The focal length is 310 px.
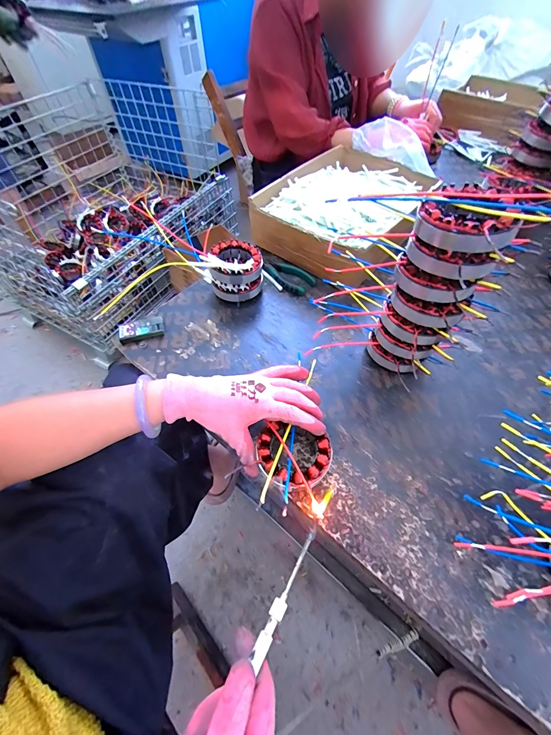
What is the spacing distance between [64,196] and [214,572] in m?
1.57

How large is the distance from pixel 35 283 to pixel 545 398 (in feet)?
4.45

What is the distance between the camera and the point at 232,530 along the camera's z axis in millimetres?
839

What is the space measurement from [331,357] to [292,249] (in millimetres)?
218

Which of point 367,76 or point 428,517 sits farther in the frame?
point 367,76

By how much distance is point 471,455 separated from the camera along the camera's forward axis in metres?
0.38

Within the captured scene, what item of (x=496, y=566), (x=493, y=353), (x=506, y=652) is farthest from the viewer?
(x=493, y=353)

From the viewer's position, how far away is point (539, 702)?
0.26 meters

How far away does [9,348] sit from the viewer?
1.25 meters

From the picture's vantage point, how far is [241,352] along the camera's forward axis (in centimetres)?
46.8

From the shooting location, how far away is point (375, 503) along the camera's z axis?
0.35 m

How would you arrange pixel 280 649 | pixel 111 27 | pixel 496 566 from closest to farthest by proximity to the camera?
pixel 496 566 < pixel 280 649 < pixel 111 27

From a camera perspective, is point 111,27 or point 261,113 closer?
point 261,113

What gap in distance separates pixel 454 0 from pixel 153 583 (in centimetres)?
208.0

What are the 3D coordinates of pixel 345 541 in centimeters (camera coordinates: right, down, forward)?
(7.4, 18.4, 32.5)

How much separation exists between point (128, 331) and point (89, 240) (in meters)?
0.86

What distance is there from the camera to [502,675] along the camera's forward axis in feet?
0.87

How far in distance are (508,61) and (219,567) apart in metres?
1.79

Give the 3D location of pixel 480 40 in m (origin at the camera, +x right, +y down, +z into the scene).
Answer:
(0.699, -1.116, 1.048)

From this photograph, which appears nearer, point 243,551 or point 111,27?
point 243,551

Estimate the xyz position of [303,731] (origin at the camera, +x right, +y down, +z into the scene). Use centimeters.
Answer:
(5.5, 72.6, 61.2)

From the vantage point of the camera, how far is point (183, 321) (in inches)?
19.69

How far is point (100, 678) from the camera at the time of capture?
1.002 ft
